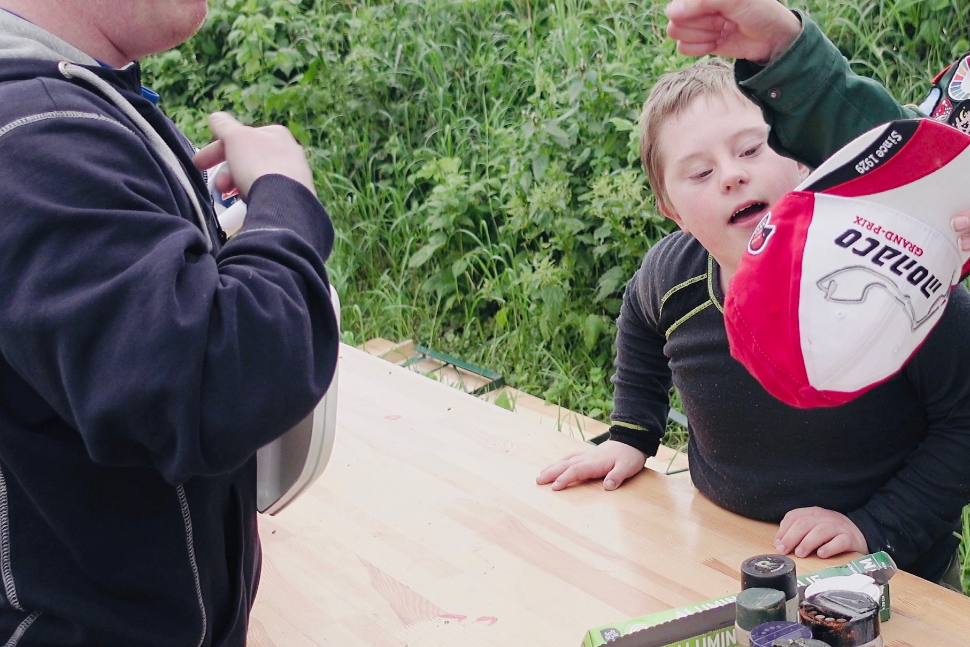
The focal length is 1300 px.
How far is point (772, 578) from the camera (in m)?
1.70
